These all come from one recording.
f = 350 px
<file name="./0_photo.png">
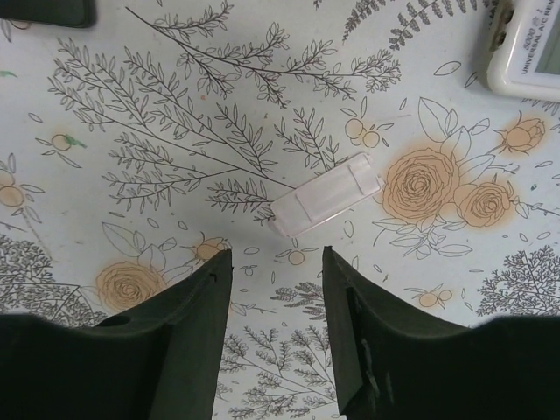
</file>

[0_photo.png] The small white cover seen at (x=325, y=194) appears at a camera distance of 7.0 in.
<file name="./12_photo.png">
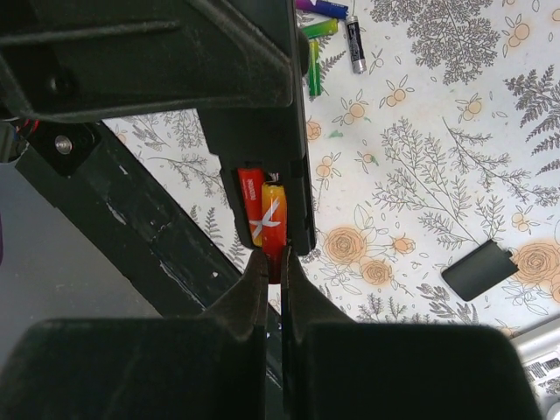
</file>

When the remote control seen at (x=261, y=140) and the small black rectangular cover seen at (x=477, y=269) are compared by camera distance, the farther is the small black rectangular cover.
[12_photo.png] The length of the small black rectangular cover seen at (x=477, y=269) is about 2.4 in.
